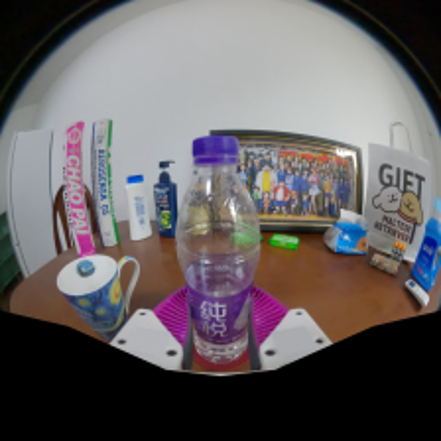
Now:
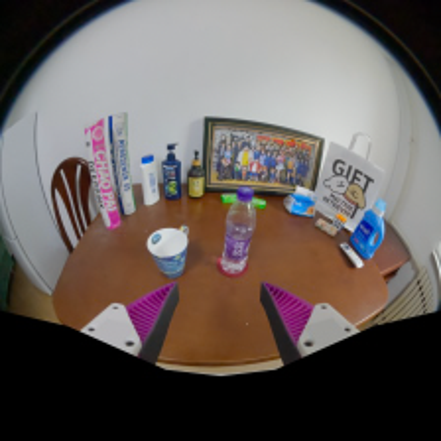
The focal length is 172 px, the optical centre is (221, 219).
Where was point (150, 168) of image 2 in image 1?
[137, 190]
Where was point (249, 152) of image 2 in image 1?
[270, 173]
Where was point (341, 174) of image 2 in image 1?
[391, 183]
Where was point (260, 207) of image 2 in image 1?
[290, 247]
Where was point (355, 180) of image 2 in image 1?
[407, 186]
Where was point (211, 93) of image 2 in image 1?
[218, 106]
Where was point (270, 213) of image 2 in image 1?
[306, 255]
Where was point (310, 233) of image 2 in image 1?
[366, 276]
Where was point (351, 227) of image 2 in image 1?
[411, 257]
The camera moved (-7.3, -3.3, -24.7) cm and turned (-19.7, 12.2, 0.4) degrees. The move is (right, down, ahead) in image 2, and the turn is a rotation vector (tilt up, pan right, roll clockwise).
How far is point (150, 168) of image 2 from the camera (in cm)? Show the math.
Match in image 1: (137, 190)
Lens distortion: too large to triangulate
Estimated depth ≈ 59.4 cm
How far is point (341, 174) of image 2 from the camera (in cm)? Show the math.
Match in image 1: (391, 183)
Lens distortion: too large to triangulate
Estimated depth ≈ 60.9 cm
